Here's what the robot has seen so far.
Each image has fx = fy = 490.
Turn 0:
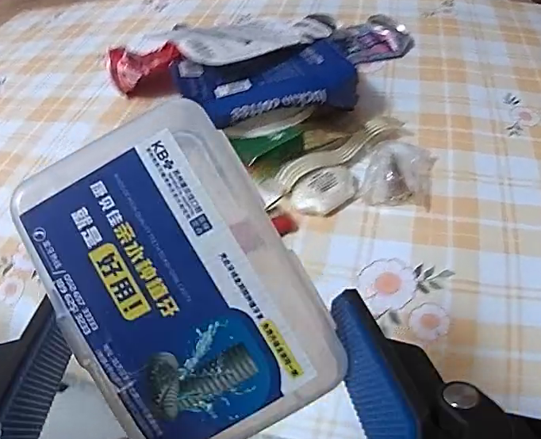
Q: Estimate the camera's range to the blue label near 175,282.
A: I'd say 103 millimeters.
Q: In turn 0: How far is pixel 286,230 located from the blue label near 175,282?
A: Straight line: 246 millimeters.
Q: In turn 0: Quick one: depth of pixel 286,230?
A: Roughly 347 millimeters.
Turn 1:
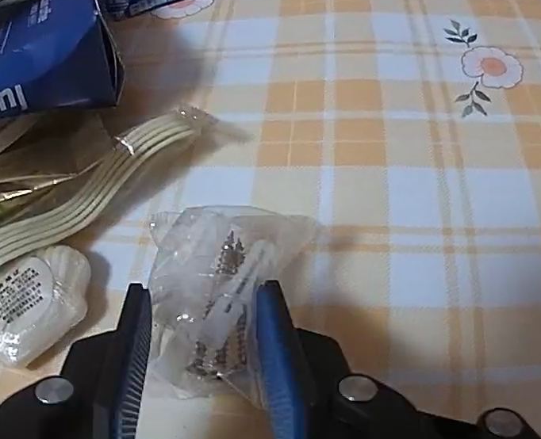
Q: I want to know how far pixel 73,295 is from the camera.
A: It's roughly 150 millimeters from the lens.
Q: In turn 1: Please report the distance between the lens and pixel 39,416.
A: Roughly 68 millimeters.
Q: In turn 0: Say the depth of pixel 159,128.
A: It's about 107 millimeters away.
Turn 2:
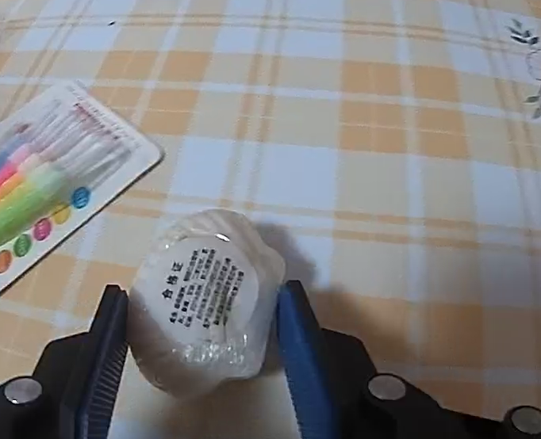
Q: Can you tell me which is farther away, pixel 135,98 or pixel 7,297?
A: That would be pixel 135,98.
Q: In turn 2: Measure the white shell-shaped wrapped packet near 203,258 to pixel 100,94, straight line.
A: About 108 millimeters apart.
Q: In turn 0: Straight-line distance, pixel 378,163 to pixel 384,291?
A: About 111 millimeters apart.
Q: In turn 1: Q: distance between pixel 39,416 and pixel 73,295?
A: Looks like 86 millimeters.
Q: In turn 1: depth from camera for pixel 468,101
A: Approximately 191 millimeters.
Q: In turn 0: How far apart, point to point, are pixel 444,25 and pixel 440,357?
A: 424 millimeters or so.
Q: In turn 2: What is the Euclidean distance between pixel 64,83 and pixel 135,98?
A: My estimate is 37 millimeters.
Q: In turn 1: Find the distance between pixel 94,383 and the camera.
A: Depth: 81 millimeters.
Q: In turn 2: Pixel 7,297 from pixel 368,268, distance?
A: That's roughly 117 millimeters.
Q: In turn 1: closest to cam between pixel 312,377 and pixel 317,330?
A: Pixel 312,377 is closest.
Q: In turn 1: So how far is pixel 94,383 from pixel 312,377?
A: Just about 40 millimeters.
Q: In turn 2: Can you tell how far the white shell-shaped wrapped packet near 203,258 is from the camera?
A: The white shell-shaped wrapped packet near 203,258 sits about 122 millimeters away.
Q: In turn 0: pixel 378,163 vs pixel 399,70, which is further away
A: That would be pixel 399,70.
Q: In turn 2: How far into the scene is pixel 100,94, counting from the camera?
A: Looks like 192 millimeters.
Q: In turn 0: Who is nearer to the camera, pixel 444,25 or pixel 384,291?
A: The nearer one is pixel 384,291.
